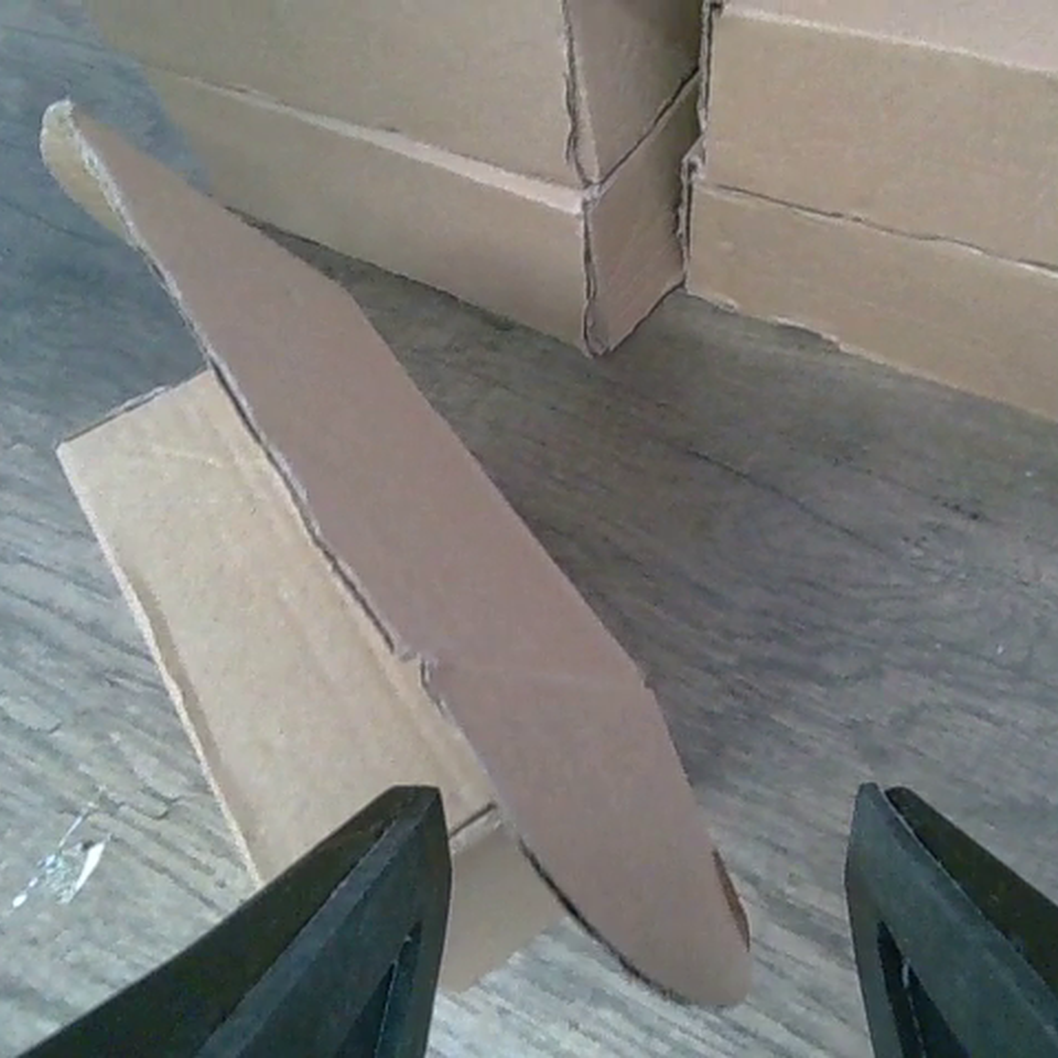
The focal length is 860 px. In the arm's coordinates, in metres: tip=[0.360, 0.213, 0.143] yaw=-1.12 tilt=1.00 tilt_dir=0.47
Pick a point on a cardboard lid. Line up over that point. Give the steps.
Cardboard lid: pixel (556, 710)
Going straight down, the gripper lands at: (647, 841)
Error right in the image ≈ -0.010 m
Error up in the image ≈ 0.014 m
Image right, in the arm's axes = (cos(yaw), sin(yaw)) = (cos(-1.12), sin(-1.12)) = (0.436, -0.900)
Image up, in the arm's axes = (-sin(yaw), cos(yaw)) = (0.900, 0.436)
Move = error right × image right + error up × image up = -0.010 × (0.436, -0.900) + 0.014 × (0.900, 0.436) = (0.008, 0.015) m
New position = tip + move = (0.360, 0.213) + (0.008, 0.015) = (0.368, 0.228) m
Length of the move = √(0.008² + 0.015²) = 0.017 m
Already lined up (within 0.02 m)? 0.017 < 0.02, so yes
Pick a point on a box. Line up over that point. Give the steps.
Box: pixel (276, 534)
Going straight down, the gripper lands at: (647, 841)
Error right in the image ≈ -0.065 m
Error up in the image ≈ 0.057 m
Image right, in the arm's axes = (cos(yaw), sin(yaw)) = (cos(-1.12), sin(-1.12)) = (0.436, -0.900)
Image up, in the arm's axes = (-sin(yaw), cos(yaw)) = (0.900, 0.436)
Move = error right × image right + error up × image up = -0.065 × (0.436, -0.900) + 0.057 × (0.900, 0.436) = (0.023, 0.083) m
New position = tip + move = (0.360, 0.213) + (0.023, 0.083) = (0.383, 0.296) m
Length of the move = √(0.023² + 0.083²) = 0.086 m
Already lined up (within 0.02 m)? 0.086 ≥ 0.02, so no
